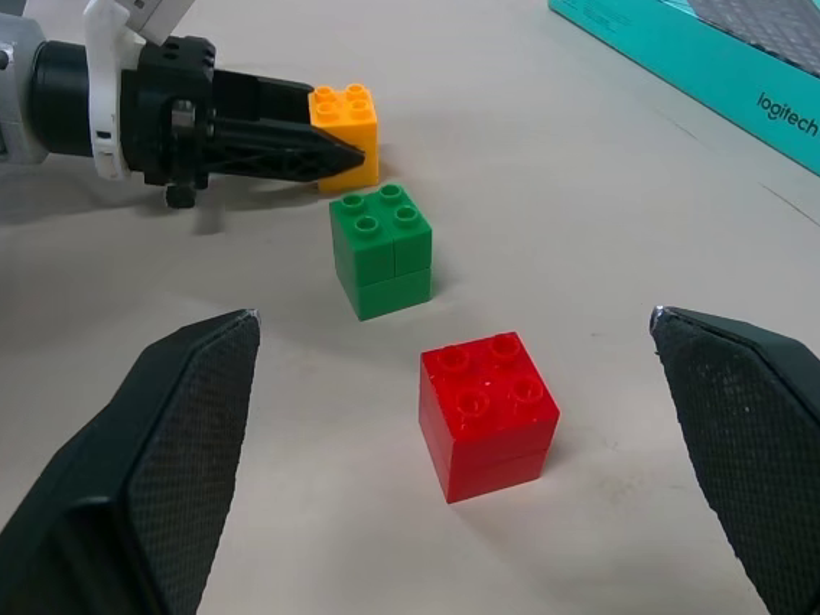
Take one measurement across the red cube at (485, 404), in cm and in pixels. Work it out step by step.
Actual size ≈ 4.4 cm
Endpoints: (468, 343), (508, 486)
Size in pixels = √((508 − 468)² + (486 − 343)²) = 148 px
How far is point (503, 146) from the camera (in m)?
0.312
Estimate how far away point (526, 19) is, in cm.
44.6
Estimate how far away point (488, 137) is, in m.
0.318
